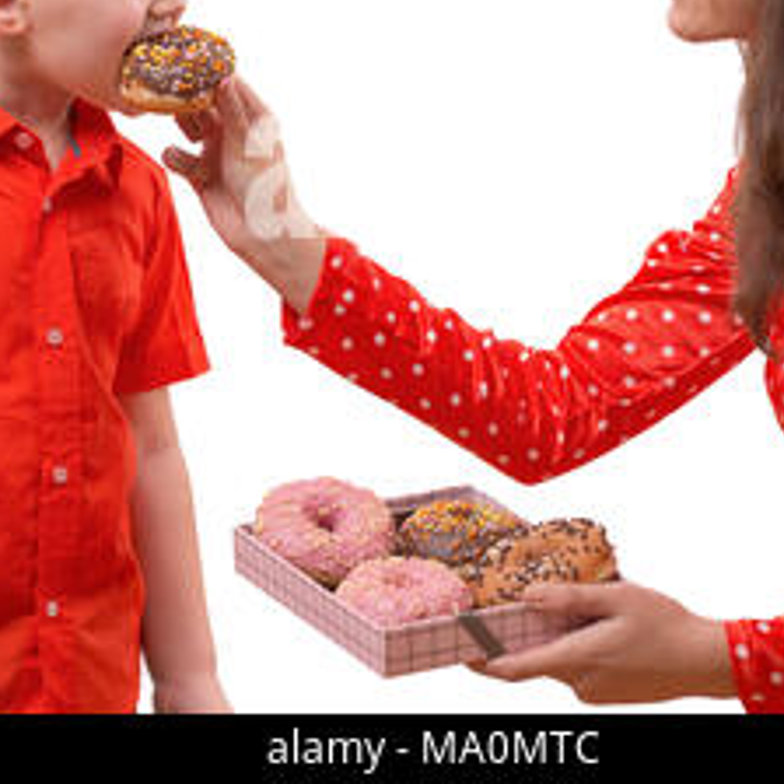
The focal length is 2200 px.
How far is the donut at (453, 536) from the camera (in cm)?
281.6
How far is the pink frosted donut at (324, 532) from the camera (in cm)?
280.1
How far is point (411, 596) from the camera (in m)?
2.64
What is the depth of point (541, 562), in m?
2.72
